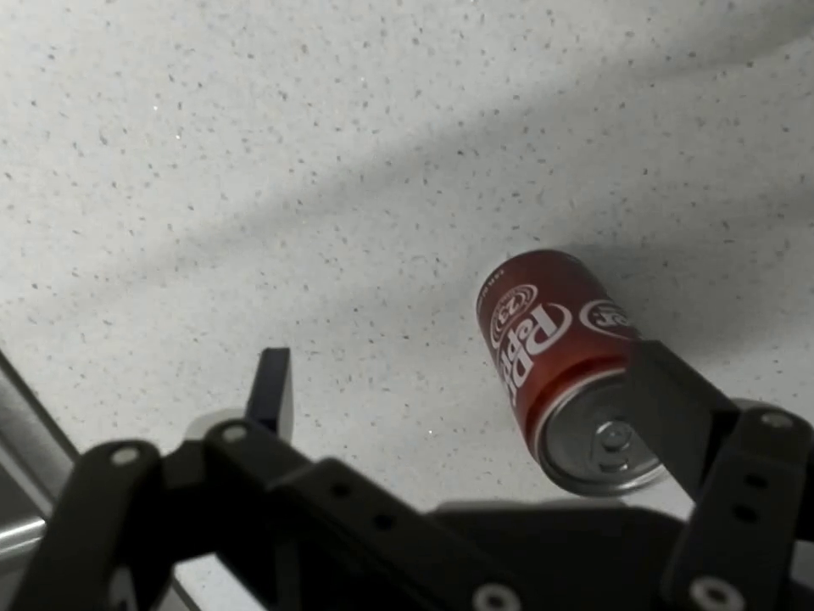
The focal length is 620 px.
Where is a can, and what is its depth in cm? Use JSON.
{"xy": [560, 333], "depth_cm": 22.2}
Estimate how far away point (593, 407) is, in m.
0.203
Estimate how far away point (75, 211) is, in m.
0.282
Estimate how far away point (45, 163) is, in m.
0.272
